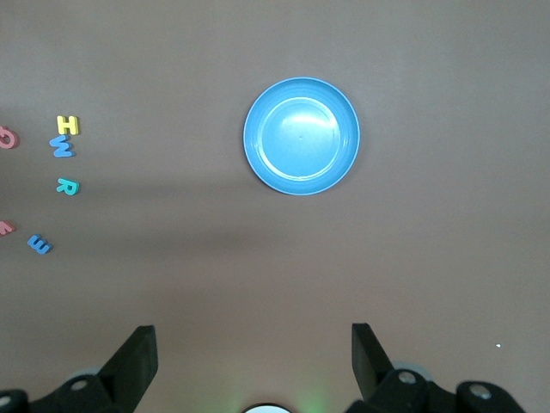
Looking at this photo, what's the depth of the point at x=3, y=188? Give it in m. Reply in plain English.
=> It's 0.607 m away.
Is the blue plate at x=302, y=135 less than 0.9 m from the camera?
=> Yes
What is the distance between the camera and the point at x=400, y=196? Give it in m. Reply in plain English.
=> 0.610 m, roughly.
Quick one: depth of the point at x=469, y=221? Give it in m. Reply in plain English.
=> Roughly 0.620 m.
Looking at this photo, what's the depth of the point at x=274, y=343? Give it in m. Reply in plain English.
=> Somewhere near 0.672 m.
